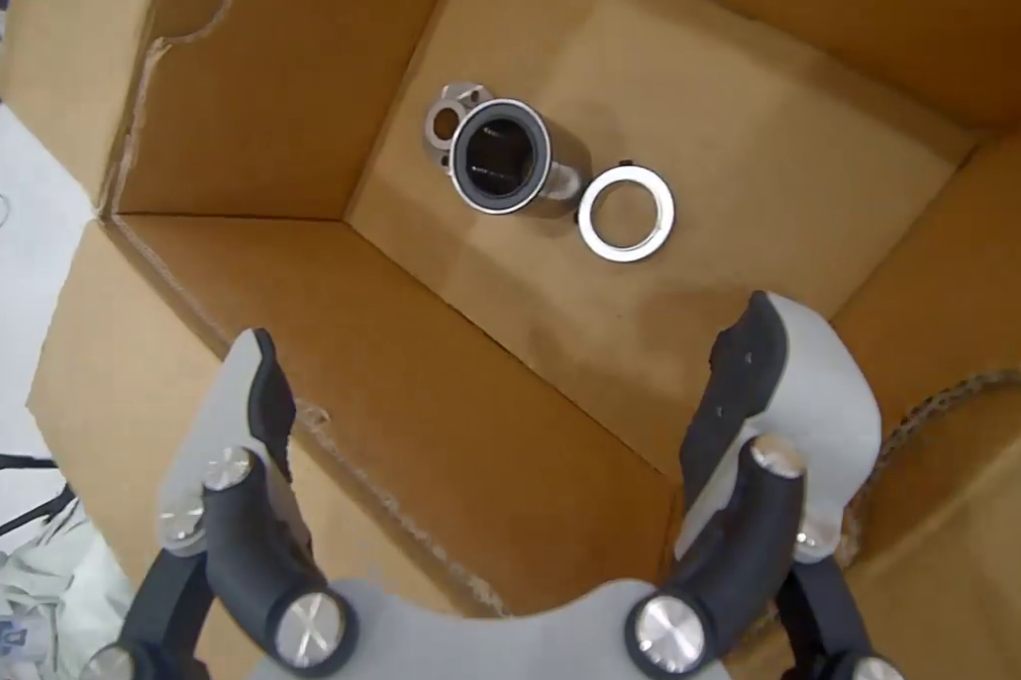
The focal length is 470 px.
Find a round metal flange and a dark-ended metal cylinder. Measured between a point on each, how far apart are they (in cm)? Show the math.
Round metal flange: pixel (625, 173), depth ~ 24.8 cm
Dark-ended metal cylinder: pixel (510, 159), depth ~ 23.1 cm
Difference across the image ~ 6.1 cm
Depth difference = 24.8 - 23.1 = 1.7 cm
Total distance = sqrt(difference across the image**2 + depth difference**2) = sqrt(6.1**2 + 1.7**2) = 6.3 cm
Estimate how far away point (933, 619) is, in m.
0.09
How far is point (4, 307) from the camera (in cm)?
194.6
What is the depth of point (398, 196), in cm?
32.5
